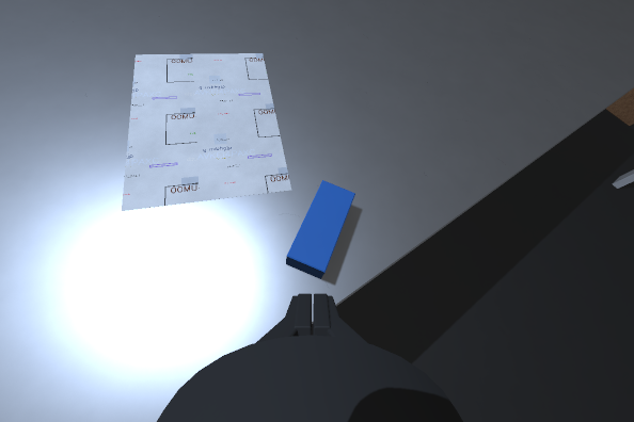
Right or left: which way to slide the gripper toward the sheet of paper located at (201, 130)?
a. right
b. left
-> b. left
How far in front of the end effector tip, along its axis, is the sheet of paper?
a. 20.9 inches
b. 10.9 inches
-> b. 10.9 inches
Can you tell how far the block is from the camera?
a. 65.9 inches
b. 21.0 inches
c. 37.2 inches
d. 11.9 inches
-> d. 11.9 inches
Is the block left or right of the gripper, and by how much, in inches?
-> right 0.3 inches
